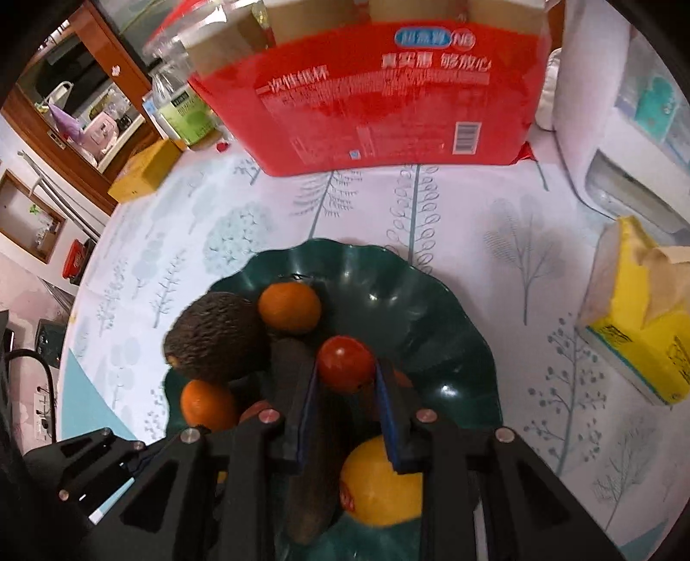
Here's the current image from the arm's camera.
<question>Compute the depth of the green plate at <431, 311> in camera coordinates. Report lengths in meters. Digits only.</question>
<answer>0.153</answer>
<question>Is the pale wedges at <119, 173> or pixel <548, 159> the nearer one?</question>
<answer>not visible</answer>
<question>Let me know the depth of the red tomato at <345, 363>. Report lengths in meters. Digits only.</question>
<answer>0.115</answer>
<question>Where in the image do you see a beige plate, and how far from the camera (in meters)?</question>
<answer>not in this picture</answer>
